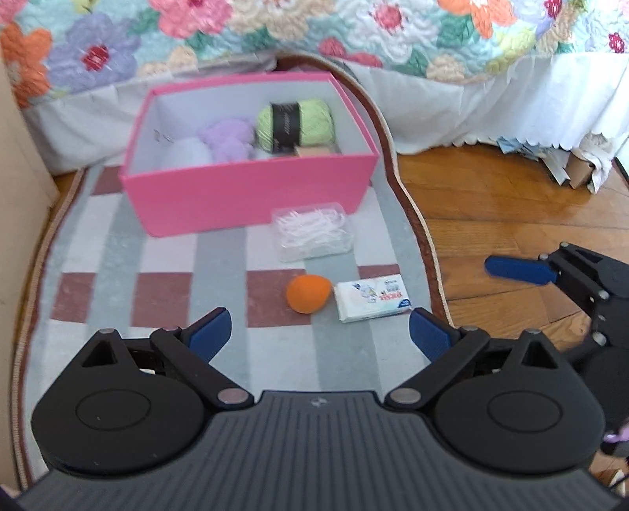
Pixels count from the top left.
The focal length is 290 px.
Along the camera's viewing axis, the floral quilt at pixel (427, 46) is 34 cm out.
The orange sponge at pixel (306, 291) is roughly 4 cm across.
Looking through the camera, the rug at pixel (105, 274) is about 29 cm away.
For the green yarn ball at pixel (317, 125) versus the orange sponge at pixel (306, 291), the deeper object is the green yarn ball.
